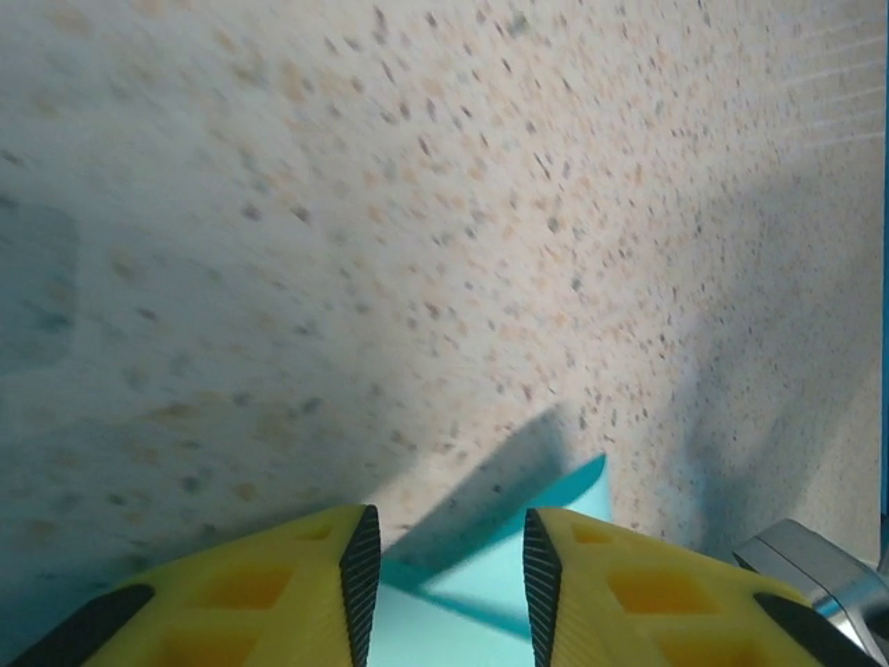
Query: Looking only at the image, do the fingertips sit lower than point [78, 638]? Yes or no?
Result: No.
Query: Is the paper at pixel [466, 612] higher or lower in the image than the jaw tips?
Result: Lower.
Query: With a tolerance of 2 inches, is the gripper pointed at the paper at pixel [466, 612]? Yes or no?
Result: Yes.
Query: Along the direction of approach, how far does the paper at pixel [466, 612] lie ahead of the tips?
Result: 0.4 inches.
